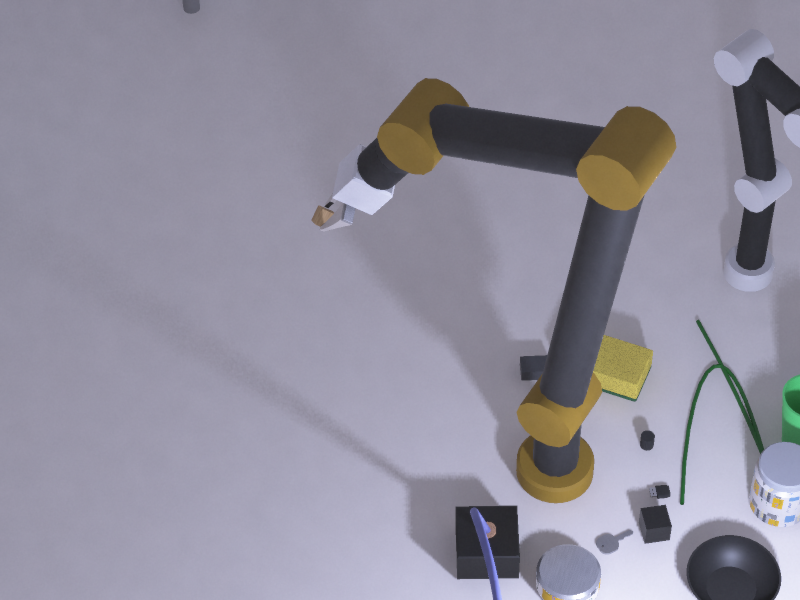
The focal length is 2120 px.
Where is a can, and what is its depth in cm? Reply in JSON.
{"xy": [568, 574], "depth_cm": 277.0}
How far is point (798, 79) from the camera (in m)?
3.39
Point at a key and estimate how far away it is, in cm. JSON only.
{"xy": [611, 542], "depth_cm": 283.7}
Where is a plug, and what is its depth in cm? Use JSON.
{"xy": [660, 491], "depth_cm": 288.3}
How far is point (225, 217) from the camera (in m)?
3.22
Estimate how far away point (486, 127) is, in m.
2.47
